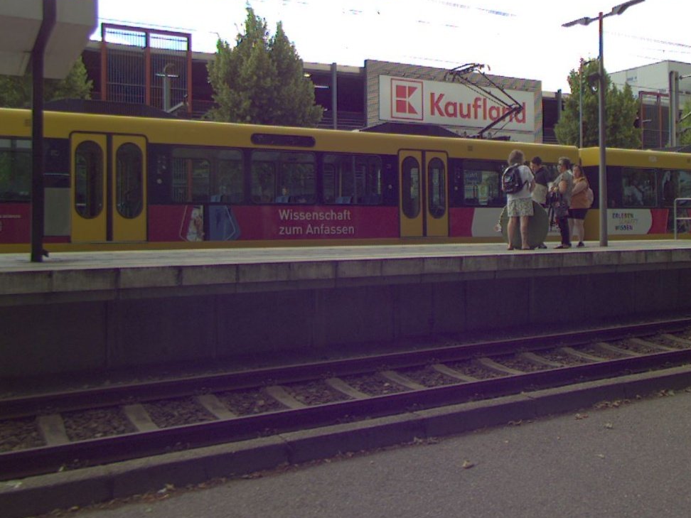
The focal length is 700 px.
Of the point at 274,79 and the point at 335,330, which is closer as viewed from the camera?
the point at 335,330

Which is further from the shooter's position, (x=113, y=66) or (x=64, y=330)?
(x=113, y=66)

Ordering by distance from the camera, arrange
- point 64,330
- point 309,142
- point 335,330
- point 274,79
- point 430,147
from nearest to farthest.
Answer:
point 64,330
point 335,330
point 309,142
point 430,147
point 274,79

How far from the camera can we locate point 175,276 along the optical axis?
7.09 meters

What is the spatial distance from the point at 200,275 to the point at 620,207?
15.9m

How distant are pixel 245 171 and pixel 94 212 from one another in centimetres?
311

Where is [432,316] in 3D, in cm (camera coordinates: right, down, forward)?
(119, 75, 955)

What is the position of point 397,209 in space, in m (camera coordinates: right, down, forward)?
(1.23, -1.13, 16.52)

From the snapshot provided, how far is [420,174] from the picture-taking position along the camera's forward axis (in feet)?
55.1

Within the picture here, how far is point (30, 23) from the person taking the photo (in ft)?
23.8

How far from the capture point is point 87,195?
1582 cm

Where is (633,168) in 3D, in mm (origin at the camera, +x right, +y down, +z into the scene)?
(9813, -2951, 23420)

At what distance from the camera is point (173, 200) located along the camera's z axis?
14.2 m

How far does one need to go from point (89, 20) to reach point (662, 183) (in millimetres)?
20636

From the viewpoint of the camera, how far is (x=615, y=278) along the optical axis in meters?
11.4

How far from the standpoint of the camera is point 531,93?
52125mm

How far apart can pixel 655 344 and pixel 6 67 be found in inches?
357

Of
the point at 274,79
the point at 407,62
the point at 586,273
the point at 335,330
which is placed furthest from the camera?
the point at 407,62

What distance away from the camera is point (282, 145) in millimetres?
15115

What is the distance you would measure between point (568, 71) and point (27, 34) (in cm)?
4199

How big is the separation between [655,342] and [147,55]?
3772 centimetres

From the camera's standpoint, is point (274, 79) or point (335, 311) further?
point (274, 79)

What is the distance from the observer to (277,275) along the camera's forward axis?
766 cm
